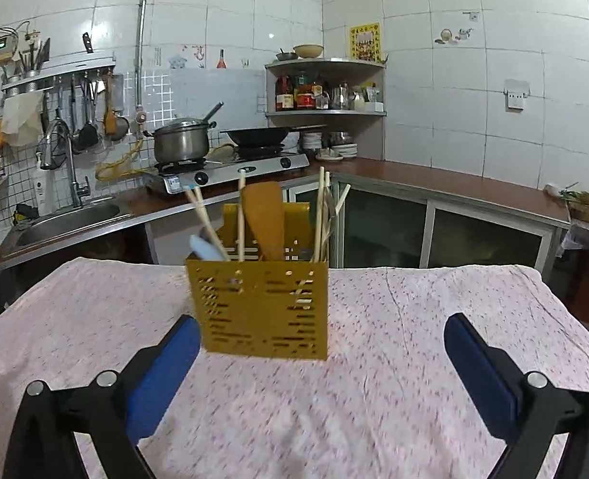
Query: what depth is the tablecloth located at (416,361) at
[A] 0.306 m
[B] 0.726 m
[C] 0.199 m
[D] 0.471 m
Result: A
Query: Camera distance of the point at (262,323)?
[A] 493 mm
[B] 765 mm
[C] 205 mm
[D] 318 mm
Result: D
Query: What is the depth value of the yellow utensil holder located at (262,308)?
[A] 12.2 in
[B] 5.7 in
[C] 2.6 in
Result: A
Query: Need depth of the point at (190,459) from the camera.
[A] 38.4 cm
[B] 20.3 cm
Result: B
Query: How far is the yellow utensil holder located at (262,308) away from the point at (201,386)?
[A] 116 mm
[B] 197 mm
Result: A
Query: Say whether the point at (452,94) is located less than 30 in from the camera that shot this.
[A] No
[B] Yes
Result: A
